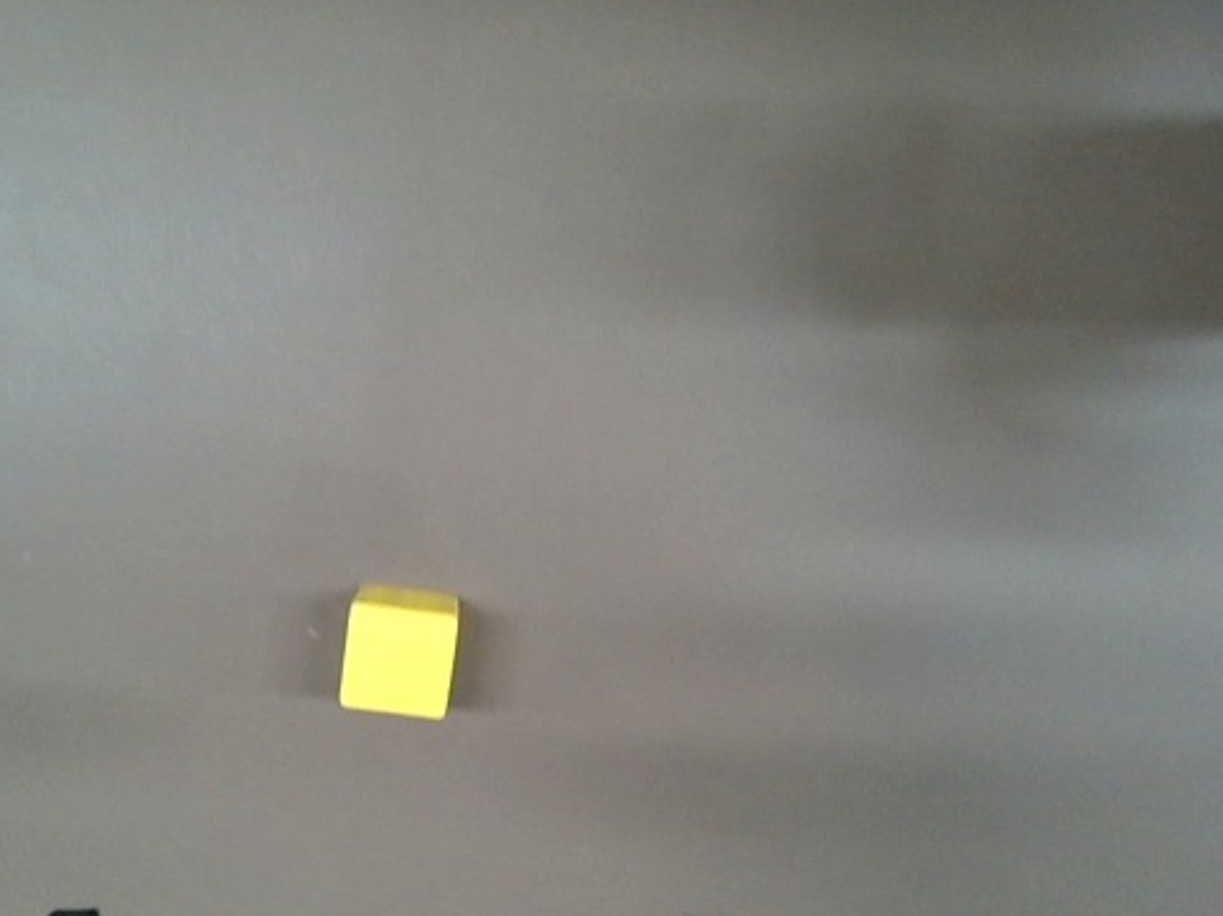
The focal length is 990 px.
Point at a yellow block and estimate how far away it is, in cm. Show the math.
Position in the image: (400, 629)
Edges: (345, 644), (454, 658)
Size in the image = √((454 − 345)² + (658 − 644)²) = 110 px
Real size ≈ 5.0 cm
Distance = focal length × real size / size in the image = 990 × 5.0 / 110 = 45.0 cm
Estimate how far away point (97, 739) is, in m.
0.511
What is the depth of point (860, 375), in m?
0.470
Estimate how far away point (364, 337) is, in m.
0.471
